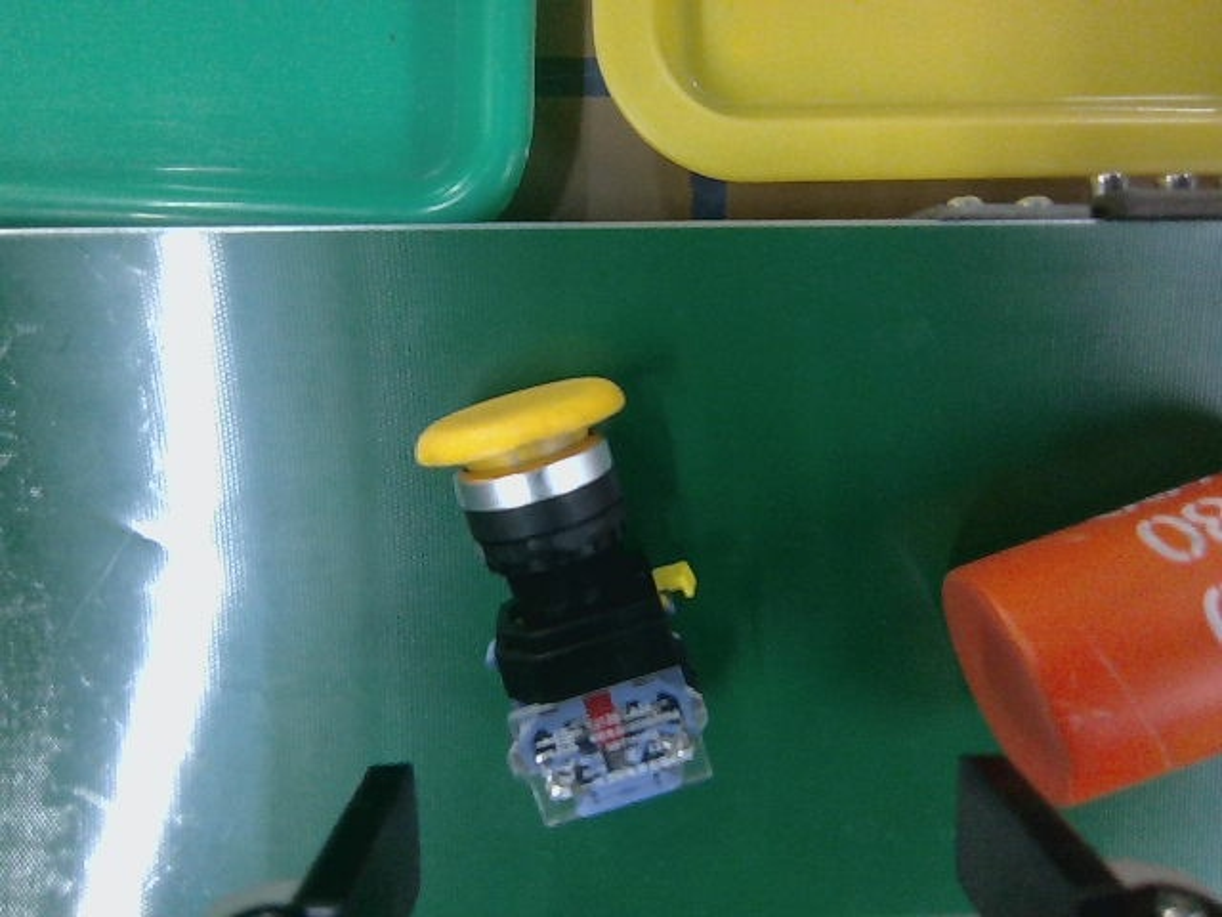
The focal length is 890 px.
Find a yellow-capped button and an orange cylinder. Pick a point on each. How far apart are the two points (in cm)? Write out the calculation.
Yellow-capped button: at (569, 595), depth ≈ 15.8 cm
Orange cylinder: at (1108, 652), depth ≈ 14.4 cm
Offset in the image plane ≈ 8.8 cm
Depth offset = 15.8 − 14.4 = 1.4 cm
Straight-line distance = √(offset in the image plane² + depth offset²) = √(8.8² + 1.4²) = 8.9 cm
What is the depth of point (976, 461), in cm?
18.3
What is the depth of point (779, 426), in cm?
18.0
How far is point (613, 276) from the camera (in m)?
0.17
